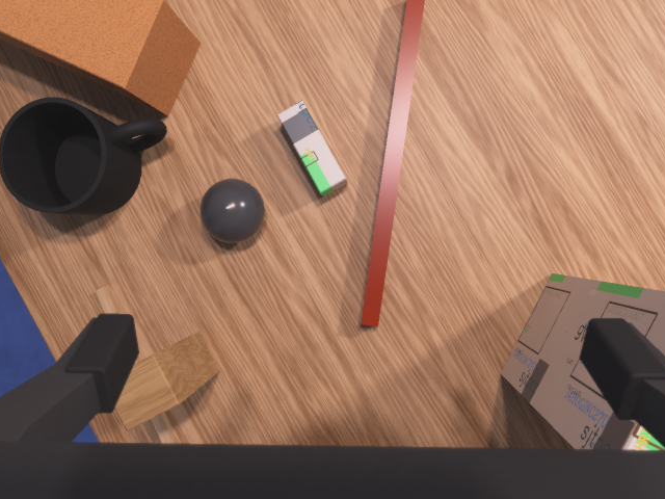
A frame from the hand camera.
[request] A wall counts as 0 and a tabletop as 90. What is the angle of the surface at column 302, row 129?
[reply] 90 deg.
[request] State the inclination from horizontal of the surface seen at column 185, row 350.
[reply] 90 deg.
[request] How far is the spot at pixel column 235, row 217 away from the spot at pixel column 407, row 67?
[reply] 148 mm.
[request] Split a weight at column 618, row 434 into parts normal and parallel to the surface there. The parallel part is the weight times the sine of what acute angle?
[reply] 90 deg.
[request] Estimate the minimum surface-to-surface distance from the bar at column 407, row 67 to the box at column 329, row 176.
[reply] 22 mm.
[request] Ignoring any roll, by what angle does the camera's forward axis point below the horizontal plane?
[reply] 86 deg.
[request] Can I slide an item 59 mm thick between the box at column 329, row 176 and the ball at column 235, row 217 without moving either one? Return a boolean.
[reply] False
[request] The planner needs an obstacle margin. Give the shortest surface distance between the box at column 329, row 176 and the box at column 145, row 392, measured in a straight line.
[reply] 129 mm.
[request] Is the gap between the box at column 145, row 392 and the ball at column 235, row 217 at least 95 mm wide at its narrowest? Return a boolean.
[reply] False
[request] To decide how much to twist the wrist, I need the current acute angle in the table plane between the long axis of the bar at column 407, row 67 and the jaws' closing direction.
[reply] 82 deg.
